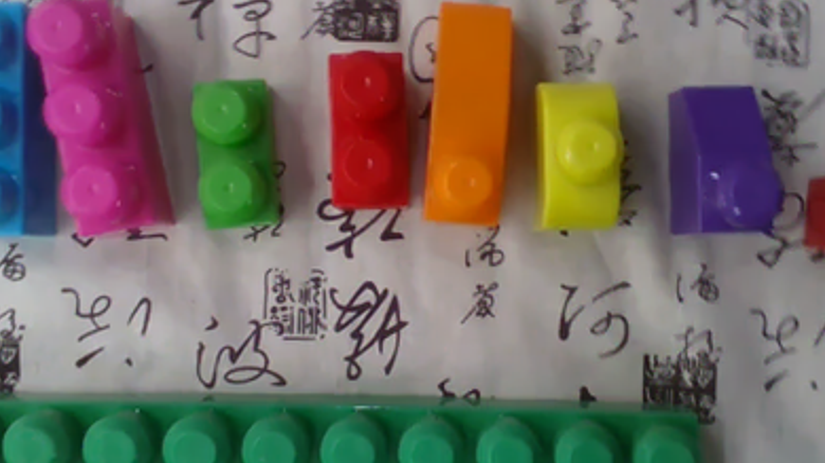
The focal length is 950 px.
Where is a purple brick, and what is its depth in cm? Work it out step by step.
Pixel: (724, 176)
Edges: (671, 161), (770, 158)
Apparent size = sqrt((770 - 671)^2 + (161 - 158)^2) = 99 px
Physical size ≈ 4.0 cm
Distance from the camera = focal length * physical size / apparent size = 950 * 4.0 / 99 = 38.4 cm
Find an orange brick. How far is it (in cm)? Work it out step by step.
Pixel: (470, 106)
Edges: (433, 111), (509, 117)
Apparent size = sqrt((509 - 433)^2 + (117 - 111)^2) = 76 px
Physical size ≈ 3.1 cm
Distance from the camera = focal length * physical size / apparent size = 950 * 3.1 / 76 = 38.8 cm
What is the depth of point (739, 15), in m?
0.421
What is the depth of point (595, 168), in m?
0.366
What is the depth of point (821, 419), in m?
0.420
